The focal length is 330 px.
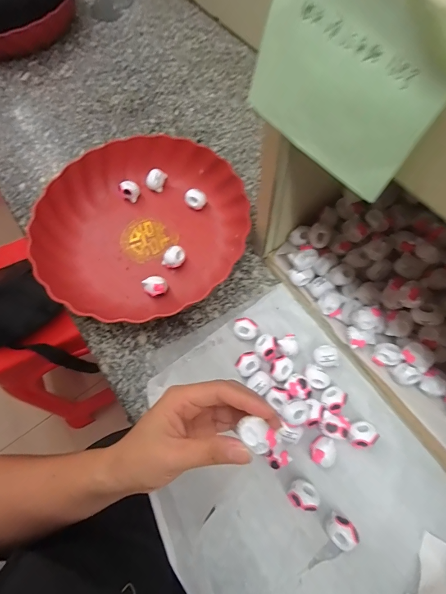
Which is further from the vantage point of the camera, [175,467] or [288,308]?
[288,308]

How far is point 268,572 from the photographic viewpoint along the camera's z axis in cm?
27.2

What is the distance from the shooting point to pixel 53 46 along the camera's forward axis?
58.9 cm

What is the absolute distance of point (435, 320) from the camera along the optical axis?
0.288 meters

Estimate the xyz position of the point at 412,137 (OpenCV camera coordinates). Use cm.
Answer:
(8.0, -6.7, 13.8)

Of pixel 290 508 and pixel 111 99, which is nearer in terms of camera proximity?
pixel 290 508

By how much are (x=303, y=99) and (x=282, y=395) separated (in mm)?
240

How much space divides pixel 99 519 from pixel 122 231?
0.317 m

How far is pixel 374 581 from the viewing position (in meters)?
0.266

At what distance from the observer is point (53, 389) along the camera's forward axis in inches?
38.54

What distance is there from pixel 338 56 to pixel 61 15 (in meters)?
0.652

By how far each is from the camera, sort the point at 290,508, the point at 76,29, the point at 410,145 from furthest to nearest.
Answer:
the point at 76,29, the point at 290,508, the point at 410,145

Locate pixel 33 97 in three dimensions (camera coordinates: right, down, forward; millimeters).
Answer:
(-314, -330, 542)

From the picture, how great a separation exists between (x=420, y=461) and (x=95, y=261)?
0.397 metres

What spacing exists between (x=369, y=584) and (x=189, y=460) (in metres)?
0.195

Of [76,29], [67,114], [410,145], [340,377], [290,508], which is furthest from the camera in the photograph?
[76,29]

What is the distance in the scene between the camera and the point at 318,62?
0.154m

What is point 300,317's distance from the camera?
0.357 meters

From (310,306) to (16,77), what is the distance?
0.637 m

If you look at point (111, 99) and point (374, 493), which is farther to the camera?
point (111, 99)

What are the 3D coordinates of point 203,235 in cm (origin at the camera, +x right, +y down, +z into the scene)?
(-2.4, -7.7, 40.8)

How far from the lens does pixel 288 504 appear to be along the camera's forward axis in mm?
290

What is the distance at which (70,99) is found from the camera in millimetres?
533
